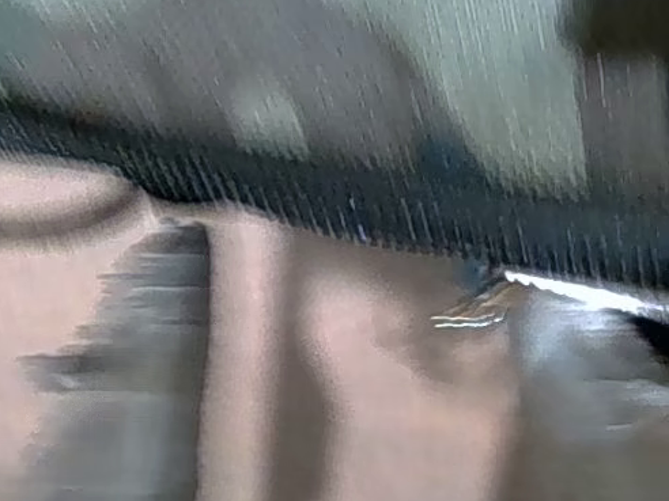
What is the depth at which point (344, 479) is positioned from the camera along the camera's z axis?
12.69 inches

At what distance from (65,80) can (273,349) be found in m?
0.220

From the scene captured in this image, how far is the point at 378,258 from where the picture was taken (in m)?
0.289

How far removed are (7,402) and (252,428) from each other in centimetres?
12.1

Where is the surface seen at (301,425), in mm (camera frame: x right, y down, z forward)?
(-13, 65, 321)

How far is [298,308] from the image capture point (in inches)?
12.05

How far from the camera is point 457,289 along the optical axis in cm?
28.2

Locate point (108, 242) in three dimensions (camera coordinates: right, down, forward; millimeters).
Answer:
(-85, -3, 327)

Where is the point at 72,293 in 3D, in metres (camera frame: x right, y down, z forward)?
(-0.104, 0.017, 0.341)

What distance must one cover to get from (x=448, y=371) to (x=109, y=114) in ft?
0.684

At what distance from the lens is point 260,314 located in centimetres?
31.2

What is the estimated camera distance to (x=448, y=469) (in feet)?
0.999

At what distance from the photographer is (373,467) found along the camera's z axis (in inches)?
12.44

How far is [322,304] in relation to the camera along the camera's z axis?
0.989 ft

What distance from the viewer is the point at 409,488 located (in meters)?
0.313
